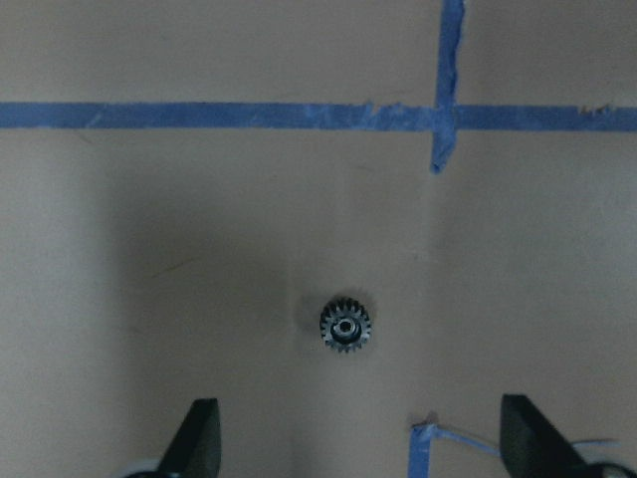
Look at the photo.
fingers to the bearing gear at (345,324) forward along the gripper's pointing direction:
4.2 cm
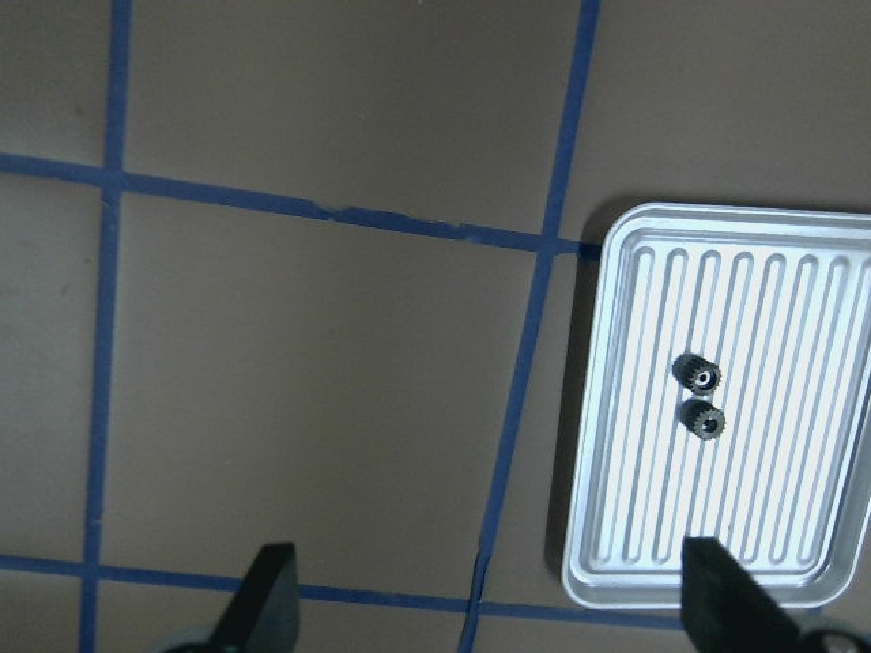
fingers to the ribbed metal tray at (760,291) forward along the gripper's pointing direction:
22.6 cm
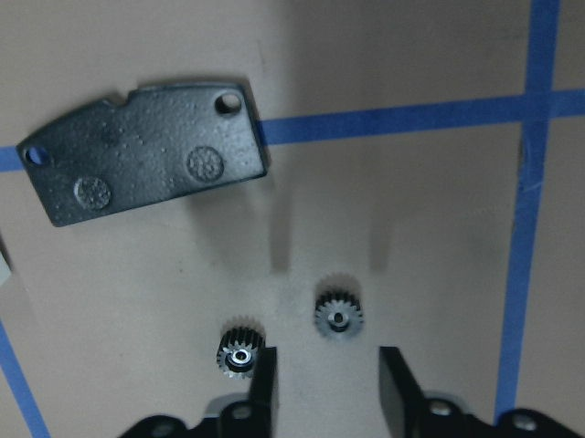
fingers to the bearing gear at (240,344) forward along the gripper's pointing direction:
3.1 cm
